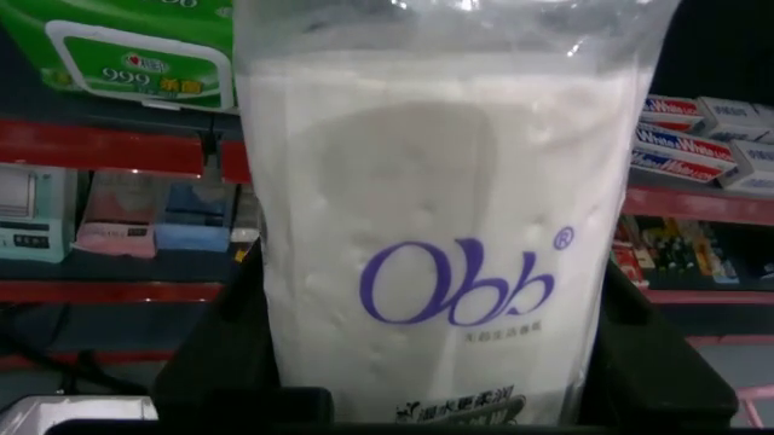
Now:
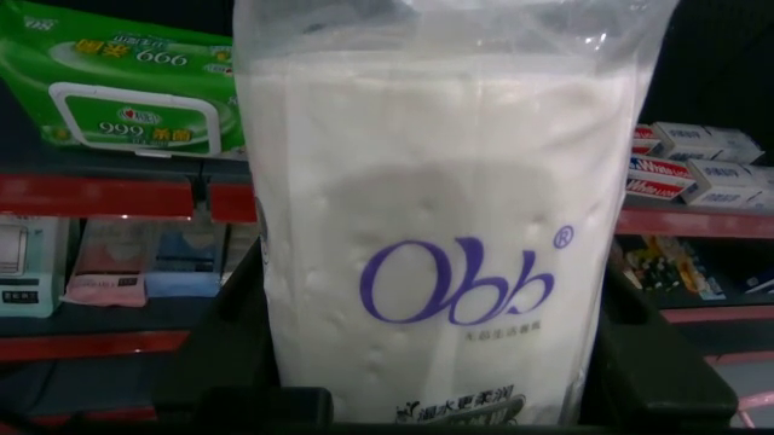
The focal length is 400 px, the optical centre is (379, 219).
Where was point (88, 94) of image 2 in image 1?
[89, 36]
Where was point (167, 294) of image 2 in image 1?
[176, 246]
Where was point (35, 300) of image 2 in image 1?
[46, 245]
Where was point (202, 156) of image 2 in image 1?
[213, 110]
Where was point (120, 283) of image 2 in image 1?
[129, 233]
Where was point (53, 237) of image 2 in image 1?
[62, 183]
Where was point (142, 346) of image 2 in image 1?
[152, 295]
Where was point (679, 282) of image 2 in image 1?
[693, 263]
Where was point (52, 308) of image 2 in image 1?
[63, 254]
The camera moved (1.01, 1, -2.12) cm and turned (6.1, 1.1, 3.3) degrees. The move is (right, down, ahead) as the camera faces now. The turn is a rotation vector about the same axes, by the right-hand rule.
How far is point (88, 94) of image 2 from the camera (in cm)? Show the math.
Match in image 1: (89, 36)
Lens distortion: small
Without the rotation = (89, 36) rotated by (-6.1, -1.1, -3.3) degrees = (80, 100)
Parallax in x = 80 - 88 = -8 px, too small to triangulate
Depth ~ 29.6 cm
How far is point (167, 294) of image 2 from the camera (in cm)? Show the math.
Match in image 1: (176, 246)
Lens distortion: small
Without the rotation = (176, 246) rotated by (-6.1, -1.1, -3.3) degrees = (166, 302)
Parallax in y = 302 - 294 = 8 px, too small to triangulate
Depth ~ 68.8 cm
